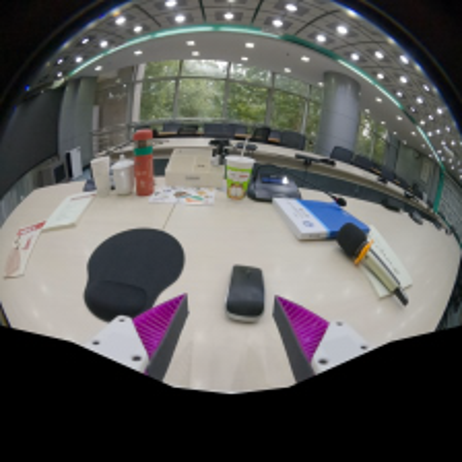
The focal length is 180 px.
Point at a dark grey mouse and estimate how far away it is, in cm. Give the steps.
Pixel: (246, 293)
Endpoints: (229, 292), (262, 296)
Size in pixels = sqrt((262 - 229)**2 + (296 - 292)**2) = 33 px
True size ~ 4.9 cm
Distance from the camera = focal length * true size / size in pixels = 180 * 4.9 / 33 = 26.7 cm
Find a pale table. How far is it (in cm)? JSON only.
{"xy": [217, 238], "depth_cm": 40.4}
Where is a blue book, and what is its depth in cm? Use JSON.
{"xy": [314, 217], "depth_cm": 48.8}
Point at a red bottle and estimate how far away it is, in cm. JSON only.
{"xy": [143, 163], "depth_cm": 49.9}
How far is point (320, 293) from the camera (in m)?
0.291
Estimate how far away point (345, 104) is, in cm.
259.7
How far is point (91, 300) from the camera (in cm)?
20.8
